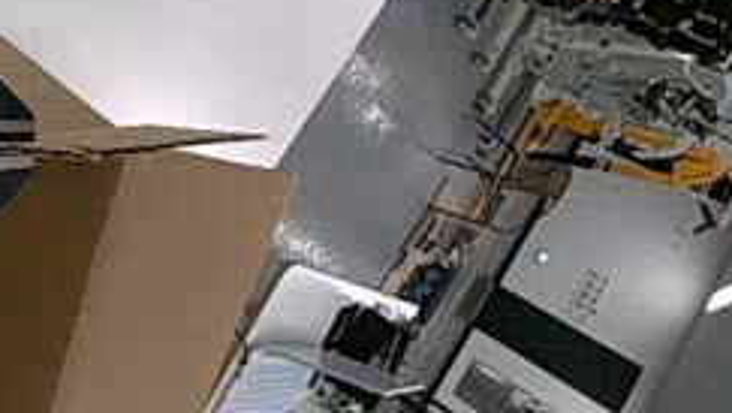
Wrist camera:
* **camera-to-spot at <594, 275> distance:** 9.16 meters.
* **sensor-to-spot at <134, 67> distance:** 0.40 meters.
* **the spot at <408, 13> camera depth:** 2.80 meters.
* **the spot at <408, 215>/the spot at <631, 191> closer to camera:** The spot at <408, 215>.
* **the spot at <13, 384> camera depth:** 0.27 meters.
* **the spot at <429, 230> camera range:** 4.88 meters.
